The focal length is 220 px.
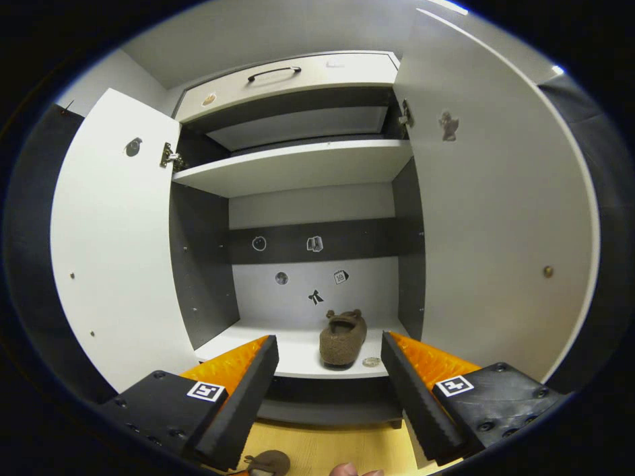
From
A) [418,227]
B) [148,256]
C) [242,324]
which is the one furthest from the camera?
[242,324]

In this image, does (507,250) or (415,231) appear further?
(415,231)

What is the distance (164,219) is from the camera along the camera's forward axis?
1.111 ft

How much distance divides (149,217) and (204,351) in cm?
34.7

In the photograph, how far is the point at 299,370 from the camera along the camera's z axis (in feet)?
1.092

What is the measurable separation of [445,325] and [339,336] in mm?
197

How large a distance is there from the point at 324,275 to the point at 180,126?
587 millimetres

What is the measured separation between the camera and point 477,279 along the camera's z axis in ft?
0.546

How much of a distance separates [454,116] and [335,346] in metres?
0.422

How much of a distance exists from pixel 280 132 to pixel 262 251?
1.300 feet

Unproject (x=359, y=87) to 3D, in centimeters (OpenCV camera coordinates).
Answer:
(7.6, -32.0, 30.2)

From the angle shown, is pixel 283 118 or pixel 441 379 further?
pixel 283 118

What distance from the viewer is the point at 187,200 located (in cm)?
42.9

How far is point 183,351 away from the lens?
31.5 centimetres

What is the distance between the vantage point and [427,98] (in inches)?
7.67

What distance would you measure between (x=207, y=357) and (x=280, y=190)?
1.753 ft

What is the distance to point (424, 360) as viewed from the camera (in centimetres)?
8.8

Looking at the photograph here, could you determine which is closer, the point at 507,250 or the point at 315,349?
the point at 507,250

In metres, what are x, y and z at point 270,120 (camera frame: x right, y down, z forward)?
(-0.114, -0.318, 0.433)

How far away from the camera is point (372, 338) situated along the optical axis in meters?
0.456

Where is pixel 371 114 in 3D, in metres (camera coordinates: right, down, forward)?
(0.127, -0.338, 0.429)

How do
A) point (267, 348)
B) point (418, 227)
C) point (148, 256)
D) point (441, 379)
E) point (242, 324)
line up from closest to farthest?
1. point (441, 379)
2. point (267, 348)
3. point (148, 256)
4. point (418, 227)
5. point (242, 324)

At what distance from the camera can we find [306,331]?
21.10 inches
